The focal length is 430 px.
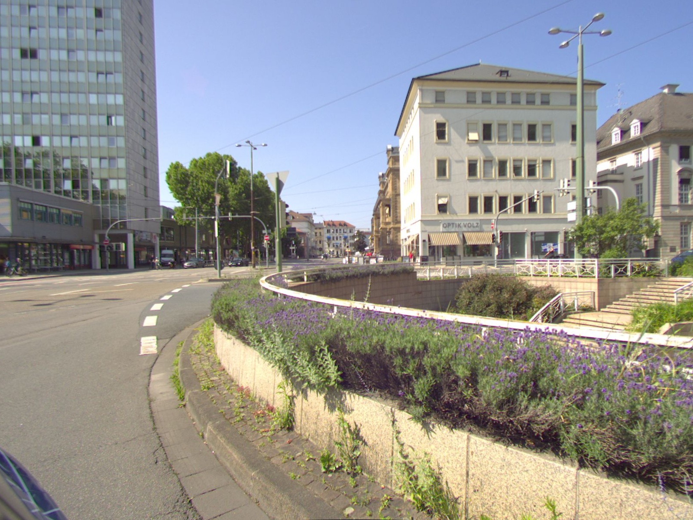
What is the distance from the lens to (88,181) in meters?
58.3

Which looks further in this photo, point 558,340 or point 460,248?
point 460,248

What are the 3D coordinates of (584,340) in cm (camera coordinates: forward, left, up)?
(1713, -960, -316)

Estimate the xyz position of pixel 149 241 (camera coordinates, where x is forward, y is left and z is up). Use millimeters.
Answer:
(66230, 29724, 2690)

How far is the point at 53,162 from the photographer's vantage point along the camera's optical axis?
57.9 metres

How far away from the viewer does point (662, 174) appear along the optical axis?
45.9 metres

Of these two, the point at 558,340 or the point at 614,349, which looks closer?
the point at 614,349

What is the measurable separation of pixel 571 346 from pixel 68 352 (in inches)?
662

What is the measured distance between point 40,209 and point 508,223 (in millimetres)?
49644

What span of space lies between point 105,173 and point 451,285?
53.7 m

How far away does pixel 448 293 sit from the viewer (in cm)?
2206

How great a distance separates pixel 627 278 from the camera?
65.8ft

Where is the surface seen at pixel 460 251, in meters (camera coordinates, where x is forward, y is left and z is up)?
(43.96, -11.72, 0.90)

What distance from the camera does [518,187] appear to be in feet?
146

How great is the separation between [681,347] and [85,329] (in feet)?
61.4

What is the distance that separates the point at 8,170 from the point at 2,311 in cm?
5822

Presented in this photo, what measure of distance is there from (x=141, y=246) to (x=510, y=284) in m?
68.7

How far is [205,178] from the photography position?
261ft

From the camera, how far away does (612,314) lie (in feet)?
63.3

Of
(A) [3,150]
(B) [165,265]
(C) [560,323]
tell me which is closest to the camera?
(C) [560,323]

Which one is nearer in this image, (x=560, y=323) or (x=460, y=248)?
(x=560, y=323)

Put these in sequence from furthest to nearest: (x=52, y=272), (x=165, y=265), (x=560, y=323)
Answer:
(x=165, y=265)
(x=52, y=272)
(x=560, y=323)

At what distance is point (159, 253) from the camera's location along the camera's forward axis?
7068cm
